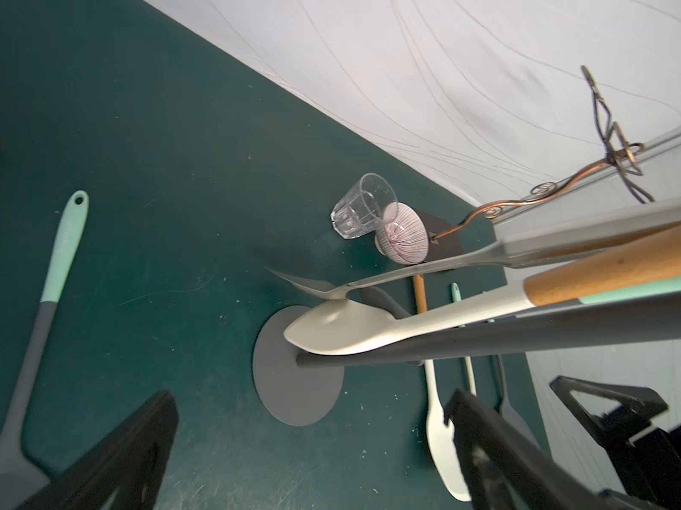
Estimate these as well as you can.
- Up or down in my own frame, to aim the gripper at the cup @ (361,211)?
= down
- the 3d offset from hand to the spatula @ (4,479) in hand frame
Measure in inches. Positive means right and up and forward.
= (-9.3, -6.3, +2.2)
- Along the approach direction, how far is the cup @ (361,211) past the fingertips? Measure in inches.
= 14.1
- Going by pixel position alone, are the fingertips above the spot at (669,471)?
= yes
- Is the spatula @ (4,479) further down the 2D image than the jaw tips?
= yes
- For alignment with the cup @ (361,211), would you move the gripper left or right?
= right
